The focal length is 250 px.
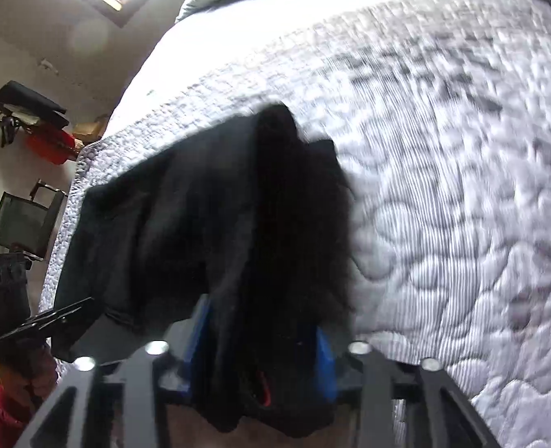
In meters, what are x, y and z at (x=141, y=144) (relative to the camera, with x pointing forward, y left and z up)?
(0.405, 0.248, 0.154)

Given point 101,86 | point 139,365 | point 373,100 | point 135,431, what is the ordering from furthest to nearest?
1. point 101,86
2. point 373,100
3. point 139,365
4. point 135,431

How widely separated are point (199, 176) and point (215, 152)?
1.4 centimetres

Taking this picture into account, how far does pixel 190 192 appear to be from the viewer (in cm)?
11.9

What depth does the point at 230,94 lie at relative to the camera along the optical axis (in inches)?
11.77

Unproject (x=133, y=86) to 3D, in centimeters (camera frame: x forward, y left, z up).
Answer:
(78.4, 55.7, 56.7)

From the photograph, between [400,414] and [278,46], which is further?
[278,46]

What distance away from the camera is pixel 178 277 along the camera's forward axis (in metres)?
0.132

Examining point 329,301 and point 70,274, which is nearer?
point 329,301

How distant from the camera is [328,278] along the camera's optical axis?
13.0 centimetres

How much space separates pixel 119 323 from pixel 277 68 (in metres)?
0.325

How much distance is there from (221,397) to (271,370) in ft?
0.077

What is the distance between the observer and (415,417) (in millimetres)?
50

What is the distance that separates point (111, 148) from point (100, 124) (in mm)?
1988

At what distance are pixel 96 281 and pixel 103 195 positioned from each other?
0.080 m

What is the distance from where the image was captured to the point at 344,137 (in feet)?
0.543

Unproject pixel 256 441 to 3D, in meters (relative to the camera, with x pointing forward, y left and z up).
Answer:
(0.108, 0.009, -0.130)

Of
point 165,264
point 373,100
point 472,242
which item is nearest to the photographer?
point 472,242

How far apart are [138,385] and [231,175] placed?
8.7 cm

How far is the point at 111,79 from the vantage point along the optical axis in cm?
174.8

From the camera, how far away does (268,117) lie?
0.361 ft

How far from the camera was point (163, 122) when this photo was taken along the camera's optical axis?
398mm
